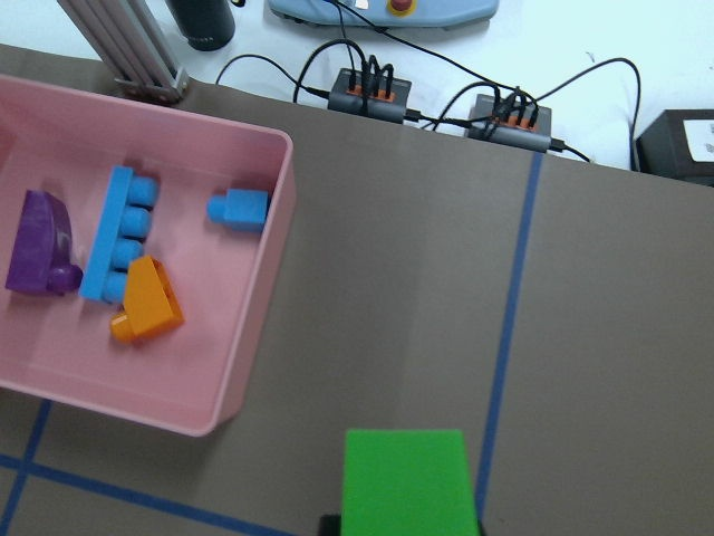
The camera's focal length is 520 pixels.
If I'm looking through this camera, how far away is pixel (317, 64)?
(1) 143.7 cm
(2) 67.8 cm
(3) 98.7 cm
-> 2
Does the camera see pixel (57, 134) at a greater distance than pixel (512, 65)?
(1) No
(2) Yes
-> 1
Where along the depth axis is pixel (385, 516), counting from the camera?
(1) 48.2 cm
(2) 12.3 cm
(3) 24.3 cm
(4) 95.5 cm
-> 2
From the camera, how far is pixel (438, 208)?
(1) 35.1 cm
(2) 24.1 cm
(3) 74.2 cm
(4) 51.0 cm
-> 4
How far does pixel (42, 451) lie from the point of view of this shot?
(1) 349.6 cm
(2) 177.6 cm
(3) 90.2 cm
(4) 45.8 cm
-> 4
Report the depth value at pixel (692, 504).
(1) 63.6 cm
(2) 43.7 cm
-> 2
